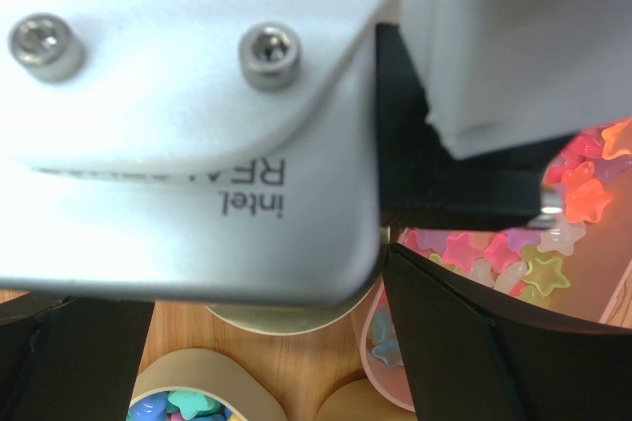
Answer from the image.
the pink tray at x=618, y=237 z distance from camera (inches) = 7.9
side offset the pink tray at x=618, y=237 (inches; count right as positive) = +7.4
